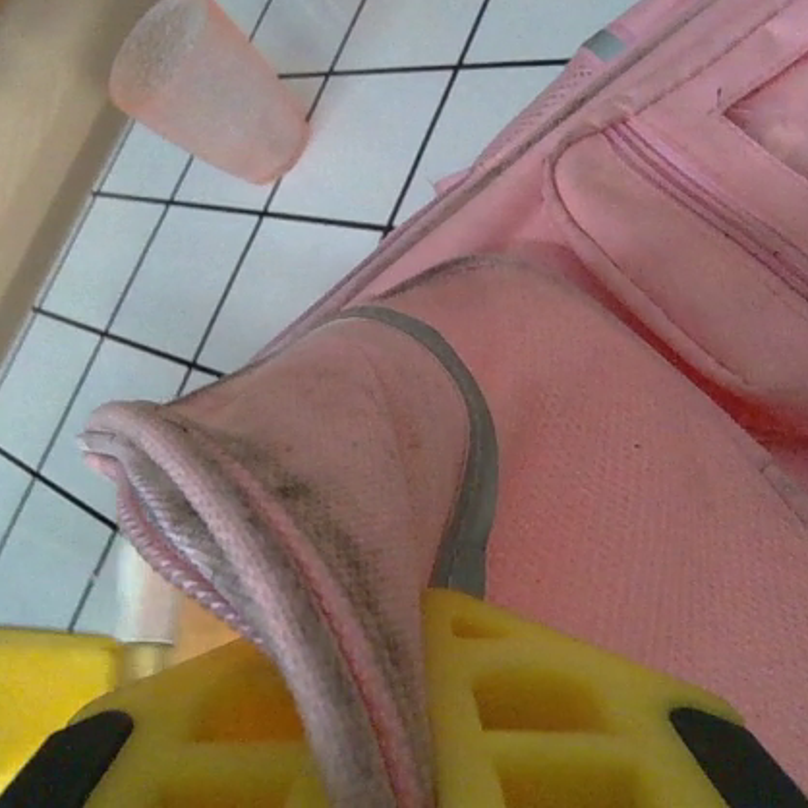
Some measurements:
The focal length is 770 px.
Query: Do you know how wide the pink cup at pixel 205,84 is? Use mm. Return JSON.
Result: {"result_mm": 69}
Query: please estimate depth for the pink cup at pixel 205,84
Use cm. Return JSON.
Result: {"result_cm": 39.4}
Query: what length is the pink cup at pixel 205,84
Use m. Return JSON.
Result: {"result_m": 0.115}
